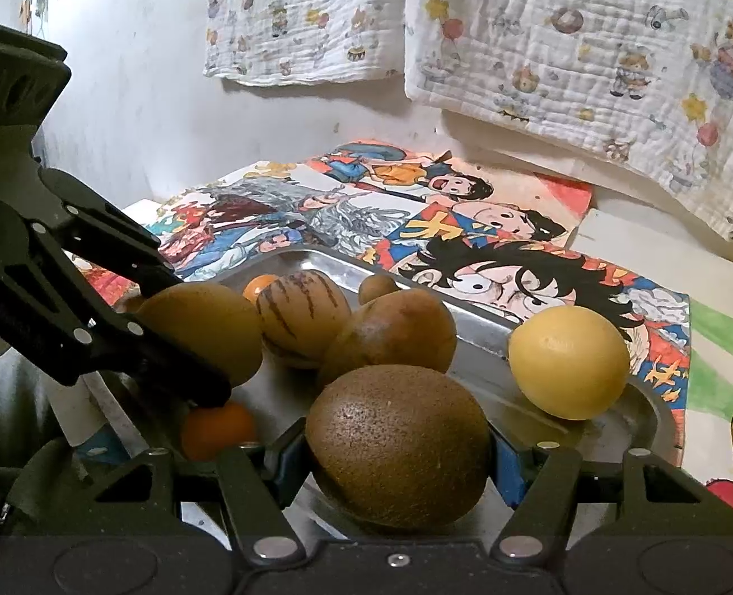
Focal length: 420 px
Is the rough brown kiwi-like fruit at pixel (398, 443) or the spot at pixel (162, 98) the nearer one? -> rough brown kiwi-like fruit at pixel (398, 443)
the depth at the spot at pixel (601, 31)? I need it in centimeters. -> 32.4
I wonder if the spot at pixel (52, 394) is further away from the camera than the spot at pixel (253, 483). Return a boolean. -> true
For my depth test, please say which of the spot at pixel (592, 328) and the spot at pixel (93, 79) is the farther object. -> spot at pixel (93, 79)
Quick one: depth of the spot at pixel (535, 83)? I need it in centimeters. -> 40.0
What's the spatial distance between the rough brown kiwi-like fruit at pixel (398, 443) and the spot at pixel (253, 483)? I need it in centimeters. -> 4.5
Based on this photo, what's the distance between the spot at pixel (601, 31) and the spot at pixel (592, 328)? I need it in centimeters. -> 36.3
